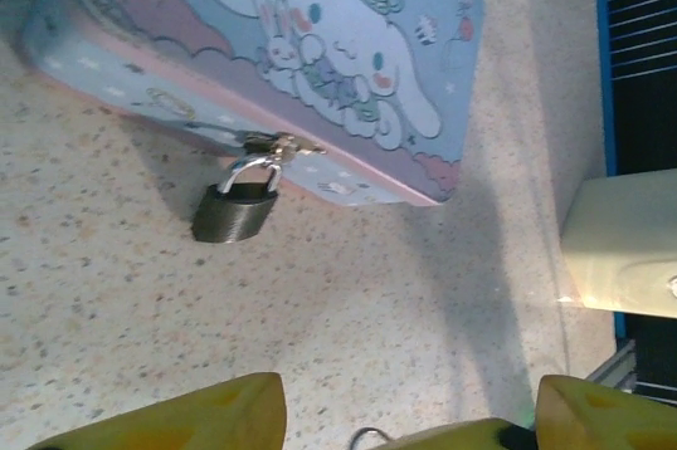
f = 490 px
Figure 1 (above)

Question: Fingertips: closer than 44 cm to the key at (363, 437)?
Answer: yes

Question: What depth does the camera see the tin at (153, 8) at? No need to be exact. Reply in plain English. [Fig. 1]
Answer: The depth is 14 cm.

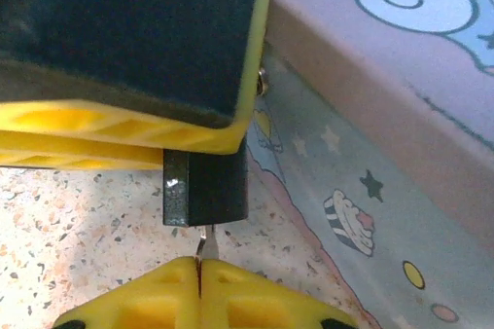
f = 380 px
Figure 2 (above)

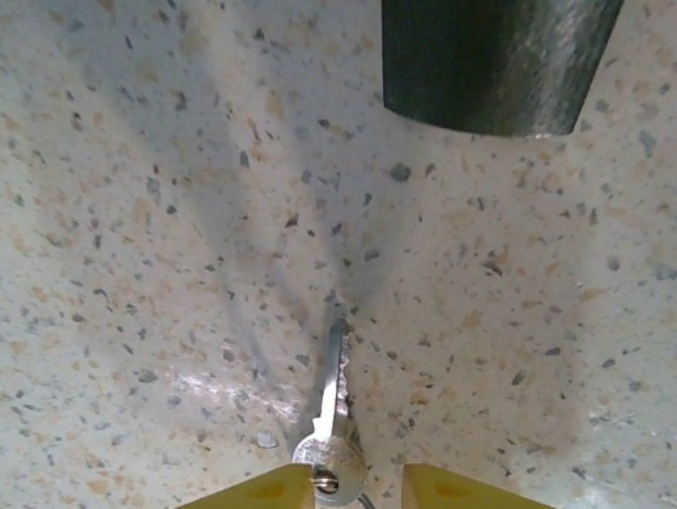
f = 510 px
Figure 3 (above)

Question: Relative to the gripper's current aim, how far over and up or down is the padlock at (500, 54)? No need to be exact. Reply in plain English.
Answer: Needs 2 cm right and 7 cm up to point at the padlock at (500, 54).

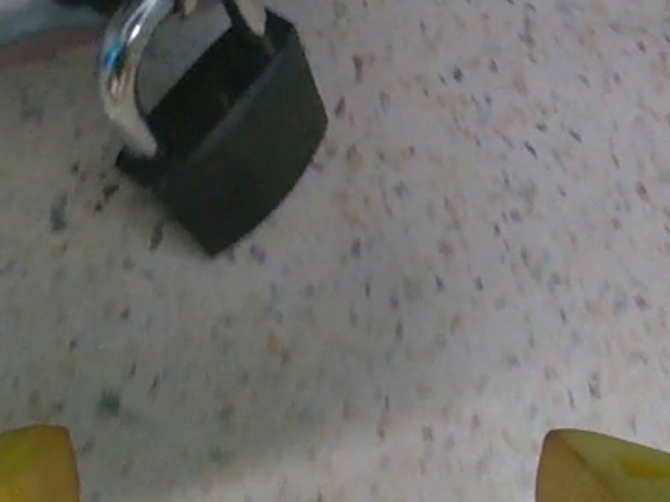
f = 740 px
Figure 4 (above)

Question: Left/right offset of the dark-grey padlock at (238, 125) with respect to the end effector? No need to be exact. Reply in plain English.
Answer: Looks like 1 cm left.

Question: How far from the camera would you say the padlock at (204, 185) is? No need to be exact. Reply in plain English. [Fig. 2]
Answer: 9 cm, roughly.

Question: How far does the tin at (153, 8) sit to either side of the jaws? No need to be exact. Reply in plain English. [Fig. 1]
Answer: Just about 7 cm left.

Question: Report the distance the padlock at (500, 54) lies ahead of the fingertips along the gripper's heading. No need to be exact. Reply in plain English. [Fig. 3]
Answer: I'd say 1 cm.

